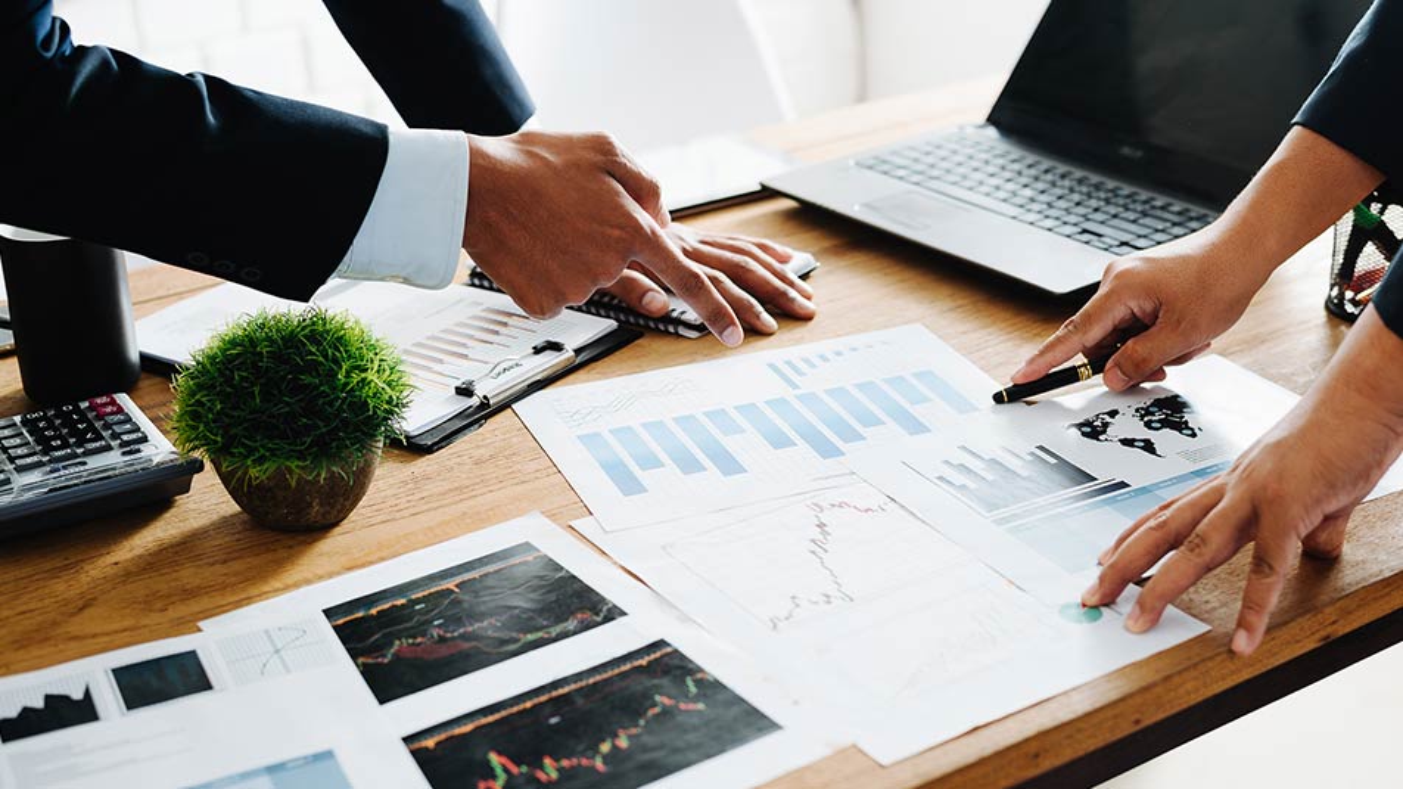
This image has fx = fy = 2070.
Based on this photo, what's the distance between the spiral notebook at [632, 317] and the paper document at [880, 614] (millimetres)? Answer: about 372 mm
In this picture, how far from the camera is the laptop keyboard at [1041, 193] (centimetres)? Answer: about 146.2 cm
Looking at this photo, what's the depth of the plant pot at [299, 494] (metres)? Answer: about 1.059 m
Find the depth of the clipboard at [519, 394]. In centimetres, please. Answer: about 121.9 cm
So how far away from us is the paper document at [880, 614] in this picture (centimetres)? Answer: about 100.6 cm
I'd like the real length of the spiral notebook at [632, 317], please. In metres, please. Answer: about 0.222 m
